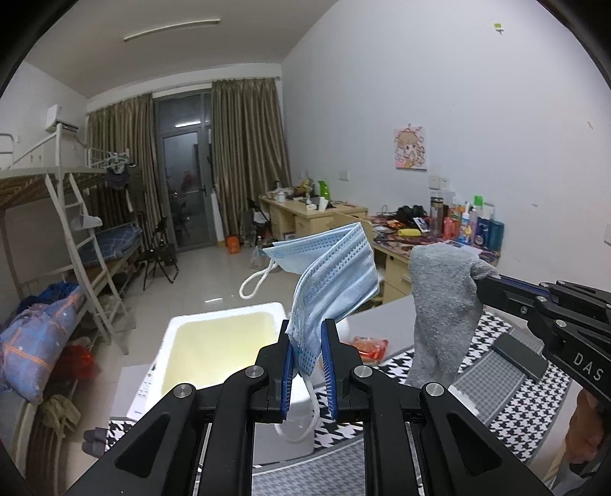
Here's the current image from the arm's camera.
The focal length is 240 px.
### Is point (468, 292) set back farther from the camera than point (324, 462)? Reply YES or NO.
NO.

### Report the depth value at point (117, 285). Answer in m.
Approximately 2.16 meters.

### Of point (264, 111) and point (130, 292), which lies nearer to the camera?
Point (130, 292).

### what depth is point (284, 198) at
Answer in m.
Approximately 2.67 meters.

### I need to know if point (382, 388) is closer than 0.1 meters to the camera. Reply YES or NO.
YES.

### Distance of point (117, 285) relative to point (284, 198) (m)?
Approximately 2.33 meters.

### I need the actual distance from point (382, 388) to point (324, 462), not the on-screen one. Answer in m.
Approximately 0.29 meters.

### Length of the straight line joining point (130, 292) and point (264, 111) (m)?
Approximately 3.25 meters.

